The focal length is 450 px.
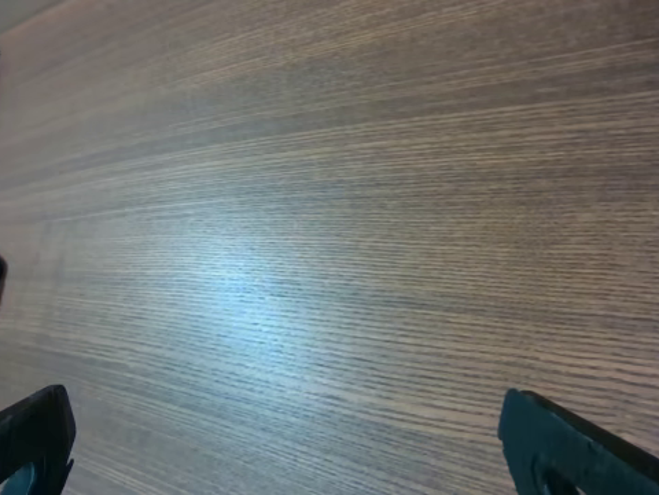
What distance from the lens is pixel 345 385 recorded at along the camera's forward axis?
20.8cm

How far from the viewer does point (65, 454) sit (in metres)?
0.087

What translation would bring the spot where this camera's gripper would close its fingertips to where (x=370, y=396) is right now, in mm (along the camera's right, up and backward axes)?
(25, -32, -107)

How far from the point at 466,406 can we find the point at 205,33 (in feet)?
1.054

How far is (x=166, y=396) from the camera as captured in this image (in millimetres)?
251

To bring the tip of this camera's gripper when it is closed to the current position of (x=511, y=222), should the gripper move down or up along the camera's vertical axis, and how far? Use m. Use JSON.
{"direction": "up", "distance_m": 0.046}

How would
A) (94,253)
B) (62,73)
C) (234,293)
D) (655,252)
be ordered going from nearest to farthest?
(655,252) < (234,293) < (94,253) < (62,73)

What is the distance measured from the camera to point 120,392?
26.8 centimetres

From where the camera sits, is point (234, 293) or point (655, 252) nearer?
point (655, 252)

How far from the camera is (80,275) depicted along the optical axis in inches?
12.67

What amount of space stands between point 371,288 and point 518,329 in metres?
0.066

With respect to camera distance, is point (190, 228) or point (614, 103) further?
point (190, 228)

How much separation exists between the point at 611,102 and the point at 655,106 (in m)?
0.015

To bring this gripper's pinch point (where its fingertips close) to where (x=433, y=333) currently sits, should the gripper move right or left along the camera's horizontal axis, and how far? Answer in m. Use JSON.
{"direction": "right", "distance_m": 0.052}

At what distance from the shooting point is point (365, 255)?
0.224 m

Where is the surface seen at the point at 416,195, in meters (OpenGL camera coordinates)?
(0.042, 0.025, -0.222)

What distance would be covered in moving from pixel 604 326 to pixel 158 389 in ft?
0.740

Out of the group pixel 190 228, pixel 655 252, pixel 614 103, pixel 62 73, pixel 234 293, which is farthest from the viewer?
pixel 62 73

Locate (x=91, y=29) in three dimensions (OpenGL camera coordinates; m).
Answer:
(-0.245, 0.224, -0.436)

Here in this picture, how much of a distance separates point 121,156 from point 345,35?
0.649ft

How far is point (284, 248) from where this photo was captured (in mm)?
247

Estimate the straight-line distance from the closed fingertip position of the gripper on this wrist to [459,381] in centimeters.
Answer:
11.3

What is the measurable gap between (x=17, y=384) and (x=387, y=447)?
0.288 metres

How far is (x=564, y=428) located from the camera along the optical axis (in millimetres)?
78

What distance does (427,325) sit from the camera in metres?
0.200

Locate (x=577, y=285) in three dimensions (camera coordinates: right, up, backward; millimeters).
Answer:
(96, -15, -181)
